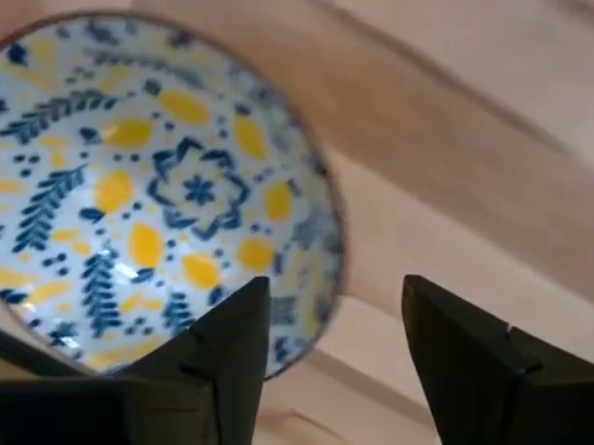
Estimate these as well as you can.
Question: How much farther into the scene does the point at (454,272) lie than the point at (522,101)?
A. 1.8 cm
B. 1.1 cm
C. 3.1 cm
Answer: C.

Question: Say which is more distant from the camera: the point at (573,336) or the point at (493,365).
A. the point at (493,365)
B. the point at (573,336)
Answer: B.

Question: From where this photo was taken, how far away is the point at (529,291)?
A. 9.3 cm
B. 17.1 cm
C. 57.3 cm
D. 31.3 cm
Answer: B.

Question: distance camera the point at (355,148)
A. 25.5 cm
B. 67.0 cm
C. 15.7 cm
D. 41.3 cm
Answer: C.

Question: How far off is the point at (578,300) from whoever took this picture?
A. 27.5 cm
B. 16.9 cm
C. 10.4 cm
D. 44.6 cm
Answer: B.

